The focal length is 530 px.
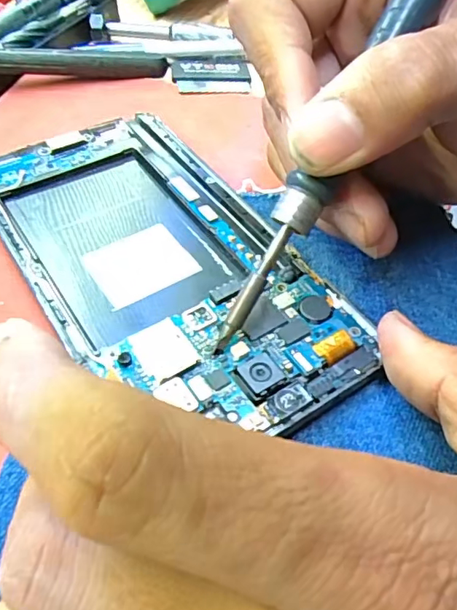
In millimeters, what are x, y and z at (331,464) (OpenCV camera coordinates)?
(14, 21, 70)

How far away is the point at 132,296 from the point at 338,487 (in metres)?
0.109

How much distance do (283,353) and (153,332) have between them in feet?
0.123

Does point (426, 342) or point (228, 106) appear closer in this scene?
point (426, 342)

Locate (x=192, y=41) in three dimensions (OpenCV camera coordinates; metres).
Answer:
(-0.020, -0.142, 0.285)

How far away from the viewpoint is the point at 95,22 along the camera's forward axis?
289 mm

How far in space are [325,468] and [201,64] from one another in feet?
0.838

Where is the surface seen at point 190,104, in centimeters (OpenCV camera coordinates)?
(-1.8, -9.3, 24.6)

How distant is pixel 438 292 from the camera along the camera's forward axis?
6.58 inches

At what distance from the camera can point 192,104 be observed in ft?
0.809

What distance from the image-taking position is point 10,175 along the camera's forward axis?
0.197m

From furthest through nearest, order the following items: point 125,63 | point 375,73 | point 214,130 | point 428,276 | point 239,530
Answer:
point 125,63 → point 214,130 → point 428,276 → point 375,73 → point 239,530

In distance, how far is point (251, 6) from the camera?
0.141m

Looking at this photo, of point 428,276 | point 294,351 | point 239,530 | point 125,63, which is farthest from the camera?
point 125,63

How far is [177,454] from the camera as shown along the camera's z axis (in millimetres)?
64

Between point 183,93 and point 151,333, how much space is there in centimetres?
15.1

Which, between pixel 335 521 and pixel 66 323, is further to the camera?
pixel 66 323

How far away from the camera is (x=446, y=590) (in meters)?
0.062

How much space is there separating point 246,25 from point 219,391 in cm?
9.9

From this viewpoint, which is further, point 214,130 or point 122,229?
point 214,130

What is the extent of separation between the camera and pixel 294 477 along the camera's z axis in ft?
0.218

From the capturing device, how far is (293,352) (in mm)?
146

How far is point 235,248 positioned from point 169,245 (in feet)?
0.076
